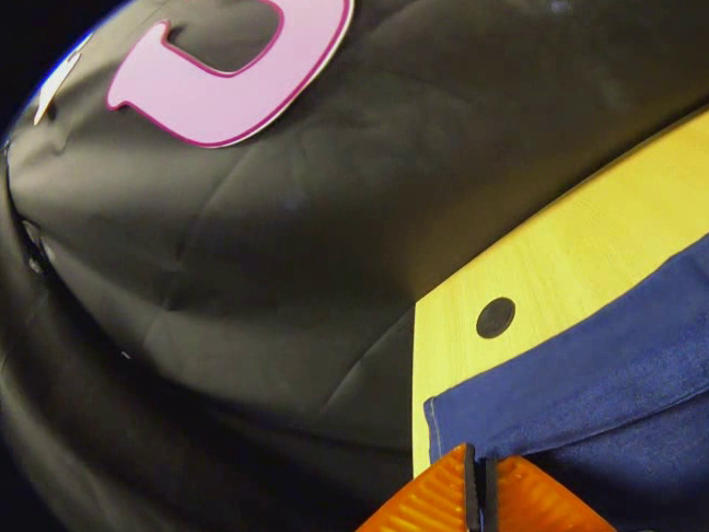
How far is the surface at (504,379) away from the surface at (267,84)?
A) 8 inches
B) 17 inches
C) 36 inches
B) 17 inches
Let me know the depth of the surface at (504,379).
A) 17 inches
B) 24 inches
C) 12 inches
C) 12 inches
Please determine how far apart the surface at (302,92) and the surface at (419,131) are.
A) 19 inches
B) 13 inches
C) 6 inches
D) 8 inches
C) 6 inches
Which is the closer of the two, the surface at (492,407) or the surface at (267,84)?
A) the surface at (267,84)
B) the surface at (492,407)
B) the surface at (492,407)
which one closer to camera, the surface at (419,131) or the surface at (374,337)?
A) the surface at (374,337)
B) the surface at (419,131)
B) the surface at (419,131)
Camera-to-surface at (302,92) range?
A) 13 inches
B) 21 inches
A) 13 inches
